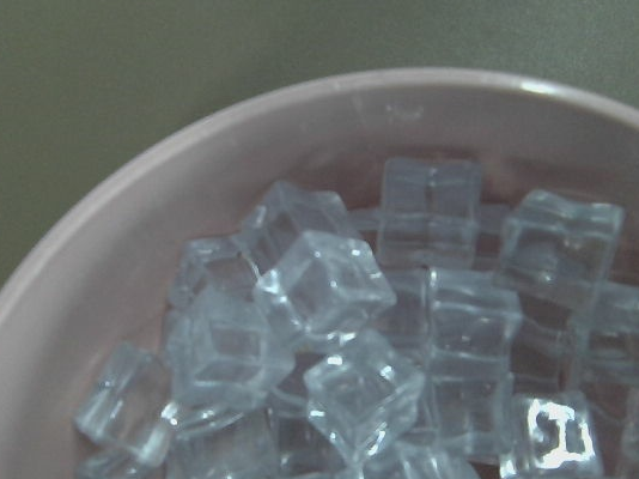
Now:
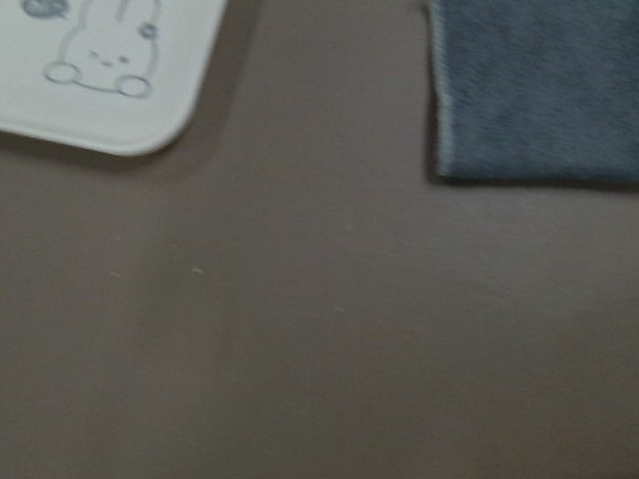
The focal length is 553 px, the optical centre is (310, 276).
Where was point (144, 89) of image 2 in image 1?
out of view
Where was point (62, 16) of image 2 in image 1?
out of view
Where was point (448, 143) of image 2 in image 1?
out of view
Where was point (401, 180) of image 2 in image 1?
out of view
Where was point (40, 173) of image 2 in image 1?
out of view
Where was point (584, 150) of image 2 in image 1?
out of view
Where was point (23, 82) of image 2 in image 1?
out of view
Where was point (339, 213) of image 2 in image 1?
out of view
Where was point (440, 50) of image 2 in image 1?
out of view
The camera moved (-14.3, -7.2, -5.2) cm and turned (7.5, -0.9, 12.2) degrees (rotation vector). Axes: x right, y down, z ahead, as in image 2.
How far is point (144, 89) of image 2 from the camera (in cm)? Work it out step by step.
Match in image 1: out of view, so can't triangulate
Depth ≈ 29.7 cm
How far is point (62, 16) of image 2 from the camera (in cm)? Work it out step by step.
Match in image 1: out of view, so can't triangulate
Depth ≈ 30.8 cm
